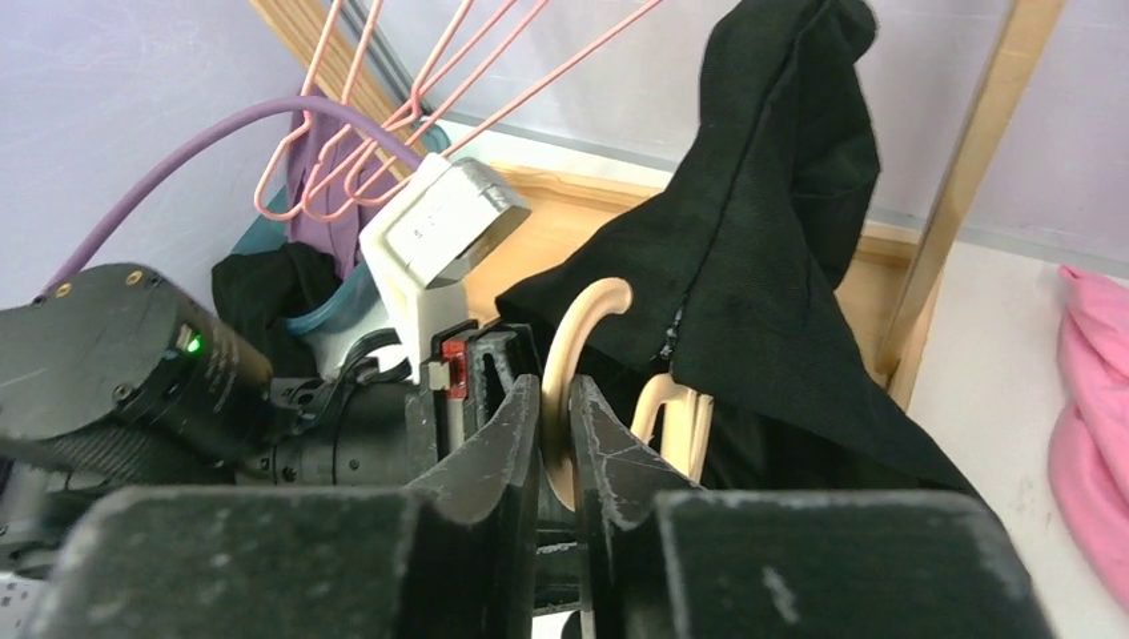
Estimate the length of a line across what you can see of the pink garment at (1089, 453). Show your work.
Physical size ≈ 24.7 cm
Endpoints: (1089, 273), (1089, 562)
Size in the image = 562 − 273 = 289 px
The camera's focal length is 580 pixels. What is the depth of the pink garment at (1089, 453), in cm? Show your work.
Distance = focal length × physical size / size in the image = 580 × 24.7 / 289 = 49.6 cm
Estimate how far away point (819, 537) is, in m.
0.033
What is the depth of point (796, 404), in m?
0.203
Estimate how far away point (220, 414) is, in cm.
18.0
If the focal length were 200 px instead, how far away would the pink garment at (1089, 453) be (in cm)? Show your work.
Distance = focal length × physical size / size in the image = 200 × 24.7 / 289 = 17.1 cm
